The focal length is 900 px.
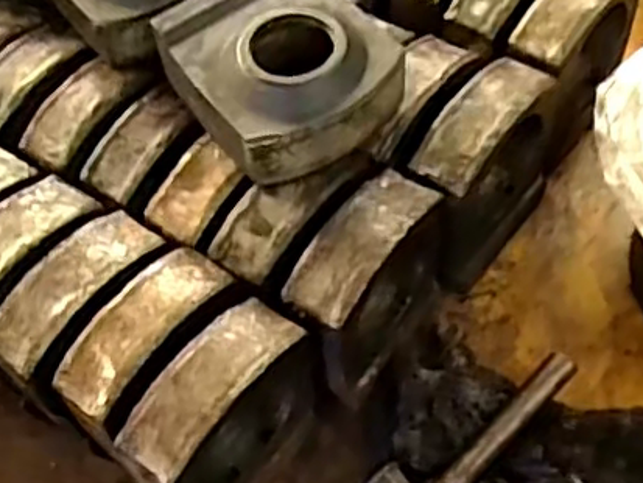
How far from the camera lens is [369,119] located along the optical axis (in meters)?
0.760

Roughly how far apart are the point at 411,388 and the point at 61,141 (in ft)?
1.289

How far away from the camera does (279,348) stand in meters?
0.688

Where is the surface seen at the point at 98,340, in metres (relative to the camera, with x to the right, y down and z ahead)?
(-0.173, 0.077, 0.696)

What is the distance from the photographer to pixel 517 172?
0.915 meters

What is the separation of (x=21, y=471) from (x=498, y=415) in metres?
0.447

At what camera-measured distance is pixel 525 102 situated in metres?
0.814

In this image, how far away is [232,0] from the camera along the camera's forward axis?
79.2 cm

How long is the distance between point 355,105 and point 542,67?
0.751 feet

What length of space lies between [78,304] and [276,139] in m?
0.206

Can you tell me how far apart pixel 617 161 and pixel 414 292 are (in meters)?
0.219

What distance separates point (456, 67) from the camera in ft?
2.793

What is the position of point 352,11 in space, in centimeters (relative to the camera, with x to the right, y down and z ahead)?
(2.7, -20.3, 79.3)

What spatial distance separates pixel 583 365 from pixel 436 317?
149 mm

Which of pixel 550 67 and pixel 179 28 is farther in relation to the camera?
pixel 550 67

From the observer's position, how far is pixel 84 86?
2.803 feet

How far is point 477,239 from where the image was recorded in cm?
92.5

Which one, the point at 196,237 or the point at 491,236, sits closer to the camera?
the point at 196,237

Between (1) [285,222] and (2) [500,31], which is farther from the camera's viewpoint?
(2) [500,31]

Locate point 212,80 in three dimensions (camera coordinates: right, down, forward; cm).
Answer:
(-9.2, -13.6, 75.7)

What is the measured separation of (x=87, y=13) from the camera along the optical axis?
832 millimetres
